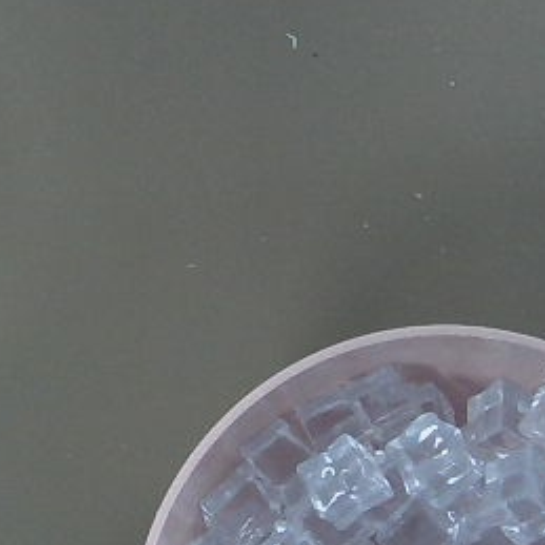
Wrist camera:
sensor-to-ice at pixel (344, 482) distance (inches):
13.3
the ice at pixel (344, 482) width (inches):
1.0
